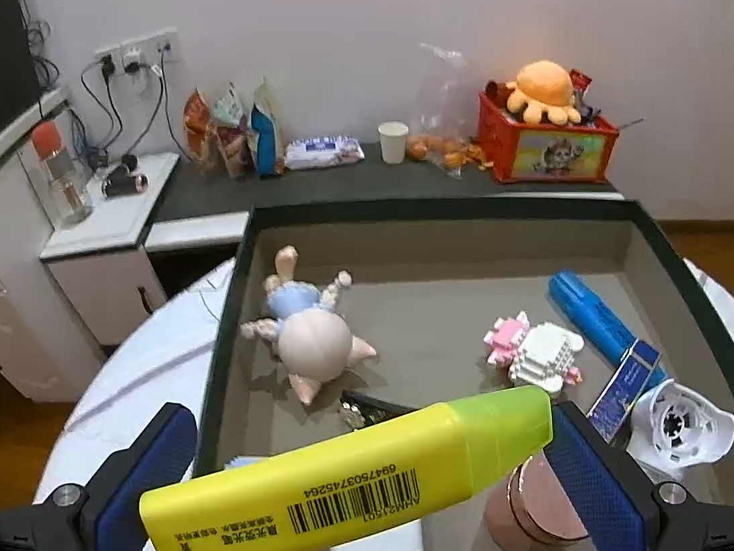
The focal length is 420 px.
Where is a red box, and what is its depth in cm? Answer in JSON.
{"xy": [545, 149], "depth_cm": 90.2}
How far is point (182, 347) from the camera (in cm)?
25.0
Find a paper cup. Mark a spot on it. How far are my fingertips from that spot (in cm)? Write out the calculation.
Where the fingertips would meet: at (365, 393), depth: about 13.1 cm
Paper cup: at (393, 141), depth: about 98.6 cm
Ahead = object depth - fingertip depth = 98.6 - 13.1 = 85.5 cm
Right of the fingertips: about 6.8 cm
Down from the fingertips: about -39.1 cm
Straight-line distance = sqrt(ahead^2 + right^2 + down^2) = sqrt(85.5^2 + 6.8^2 + (-39.1)^2) = 94.3 cm
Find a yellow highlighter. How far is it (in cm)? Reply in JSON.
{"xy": [343, 490], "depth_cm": 8.1}
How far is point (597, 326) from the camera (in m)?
0.235
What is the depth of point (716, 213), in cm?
138.0
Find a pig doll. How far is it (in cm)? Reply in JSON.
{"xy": [313, 341], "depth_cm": 20.7}
